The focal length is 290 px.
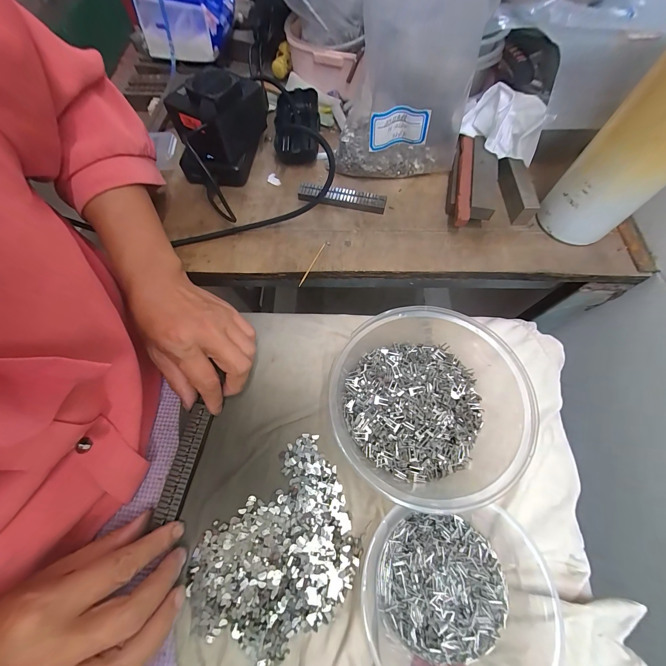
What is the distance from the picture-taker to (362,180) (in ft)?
1.12

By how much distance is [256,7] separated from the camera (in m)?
0.39

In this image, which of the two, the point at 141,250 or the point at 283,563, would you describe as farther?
the point at 141,250

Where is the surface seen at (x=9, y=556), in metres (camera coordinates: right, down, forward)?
(-0.233, 0.160, 0.206)

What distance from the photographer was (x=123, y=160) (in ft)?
0.80

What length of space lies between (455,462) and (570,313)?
272 millimetres

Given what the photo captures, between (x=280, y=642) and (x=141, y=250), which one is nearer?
(x=280, y=642)

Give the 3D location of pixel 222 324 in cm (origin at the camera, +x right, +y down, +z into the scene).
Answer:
(-9.2, -0.7, 23.9)

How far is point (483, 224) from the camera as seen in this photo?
311 millimetres

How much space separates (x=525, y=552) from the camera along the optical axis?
227 mm

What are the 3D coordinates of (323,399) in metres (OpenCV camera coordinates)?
(-0.009, 0.062, 0.267)

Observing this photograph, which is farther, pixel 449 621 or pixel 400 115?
pixel 400 115

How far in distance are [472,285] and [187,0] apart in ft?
1.55

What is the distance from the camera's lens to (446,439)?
0.720ft

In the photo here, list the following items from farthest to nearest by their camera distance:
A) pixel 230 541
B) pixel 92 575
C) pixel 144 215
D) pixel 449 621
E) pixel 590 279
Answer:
pixel 590 279 → pixel 144 215 → pixel 230 541 → pixel 449 621 → pixel 92 575

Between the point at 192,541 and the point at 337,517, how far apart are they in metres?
0.12

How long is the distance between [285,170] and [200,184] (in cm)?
10.1

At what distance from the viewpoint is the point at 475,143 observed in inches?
12.66

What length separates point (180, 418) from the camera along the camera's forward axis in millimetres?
257

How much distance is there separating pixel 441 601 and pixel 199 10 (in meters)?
0.62

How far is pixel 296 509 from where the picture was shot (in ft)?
0.76

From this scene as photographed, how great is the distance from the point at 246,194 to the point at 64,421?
0.27 m

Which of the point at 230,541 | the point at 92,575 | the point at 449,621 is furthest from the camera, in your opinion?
the point at 230,541
